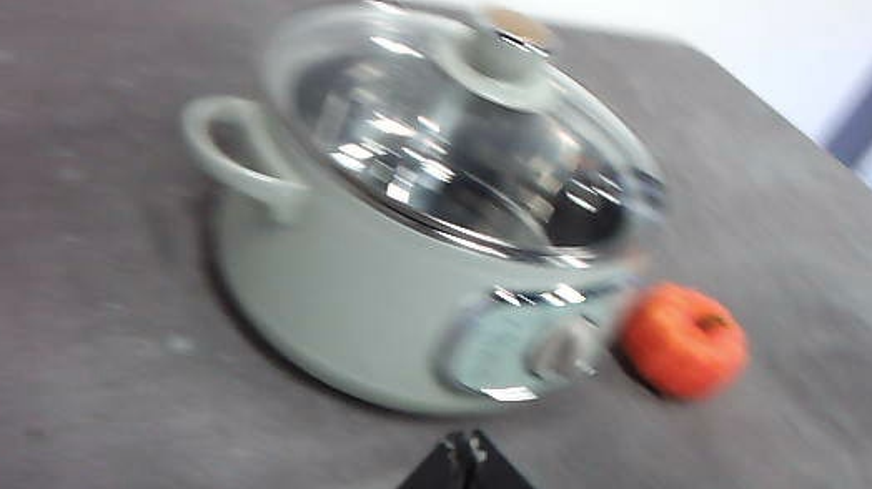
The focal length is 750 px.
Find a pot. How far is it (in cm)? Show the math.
Pixel: (353, 303)
Endpoints: (275, 31), (568, 383)
Size in pixels = √((568 - 275)² + (383 - 31)²) = 458 px
Physical size ≈ 24.2 cm
Depth = focal length · physical size / size in pixels = 750 · 24.2 / 458 = 39.6 cm
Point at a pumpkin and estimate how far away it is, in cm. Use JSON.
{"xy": [684, 341], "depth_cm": 50.3}
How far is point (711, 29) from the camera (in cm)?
121.0
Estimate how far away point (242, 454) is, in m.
0.378
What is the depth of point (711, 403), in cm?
53.9
